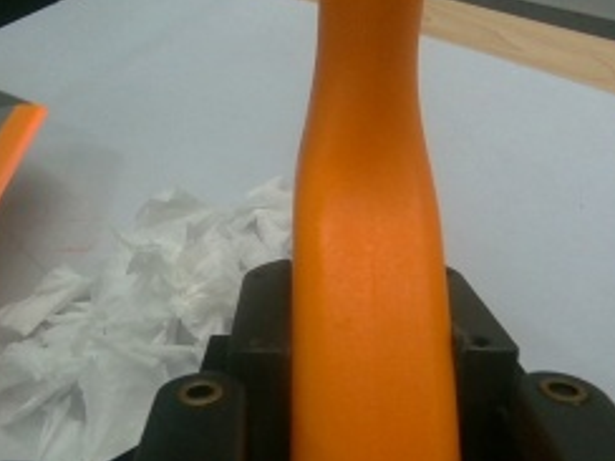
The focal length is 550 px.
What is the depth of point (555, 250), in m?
0.252
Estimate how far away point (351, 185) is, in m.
0.087
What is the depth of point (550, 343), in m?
0.221
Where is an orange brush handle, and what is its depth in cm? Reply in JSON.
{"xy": [376, 434], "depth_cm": 7.2}
